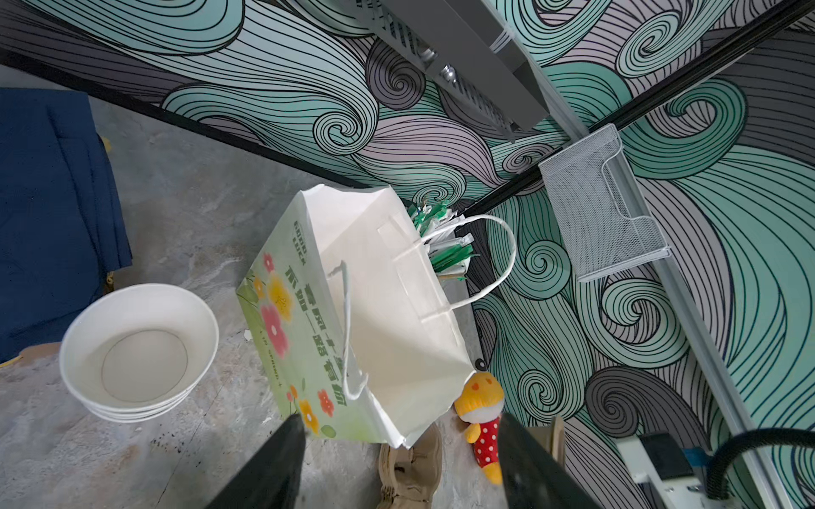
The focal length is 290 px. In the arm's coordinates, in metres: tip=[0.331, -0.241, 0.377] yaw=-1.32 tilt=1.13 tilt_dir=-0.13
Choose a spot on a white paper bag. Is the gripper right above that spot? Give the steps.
White paper bag: pixel (383, 309)
Spot straight below the gripper: (206, 440)
Gap right in the picture ≈ 0.116 m
Gap up in the picture ≈ 0.123 m
Picture right, in the arm's axes = (cos(yaw), sin(yaw)) = (cos(-1.32), sin(-1.32)) = (0.248, -0.969)
Picture up, in the arm's axes = (-sin(yaw), cos(yaw)) = (0.969, 0.248)
Move = gap right · picture right + gap up · picture up = 0.116 · (0.248, -0.969) + 0.123 · (0.969, 0.248) = (0.148, -0.082) m
New position = tip + move = (0.331, -0.241) + (0.148, -0.082) = (0.479, -0.323) m
Length of the move = √(0.148² + (-0.082)²) = 0.169 m
Lined up (within 0.02 m)? 0.169 ≥ 0.02, so no
